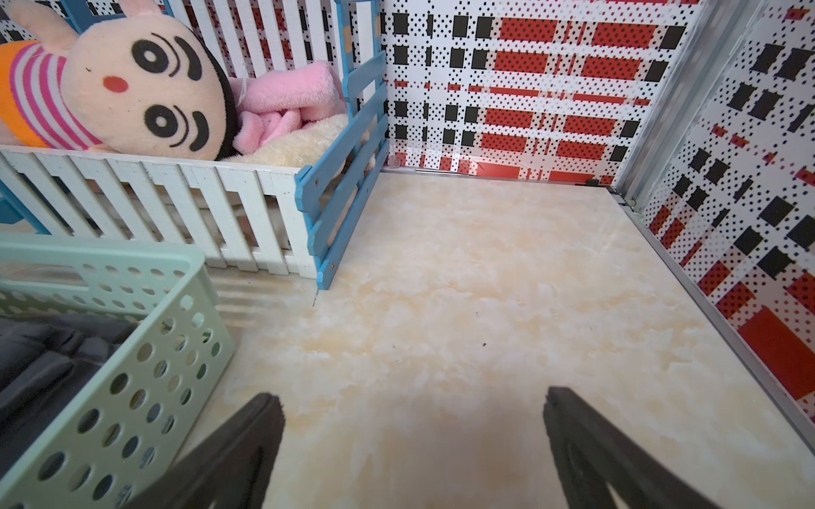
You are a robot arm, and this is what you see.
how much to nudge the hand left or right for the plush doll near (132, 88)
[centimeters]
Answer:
Maybe 20.5 centimeters left.
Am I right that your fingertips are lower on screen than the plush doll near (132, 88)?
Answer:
Yes.
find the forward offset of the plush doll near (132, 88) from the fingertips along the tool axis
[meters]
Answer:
0.175 meters more.
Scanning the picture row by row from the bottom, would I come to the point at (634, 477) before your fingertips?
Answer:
Yes.
